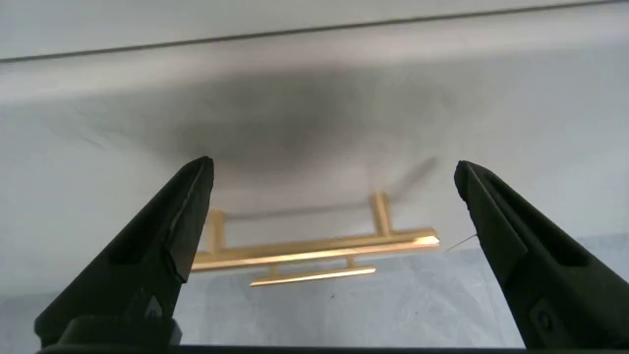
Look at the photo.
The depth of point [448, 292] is 55.0 cm.
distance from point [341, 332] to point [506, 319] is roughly 27.6 cm
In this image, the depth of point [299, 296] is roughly 56.3 cm.
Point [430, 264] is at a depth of 56.7 cm.
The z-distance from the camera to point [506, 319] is 52.8 cm.
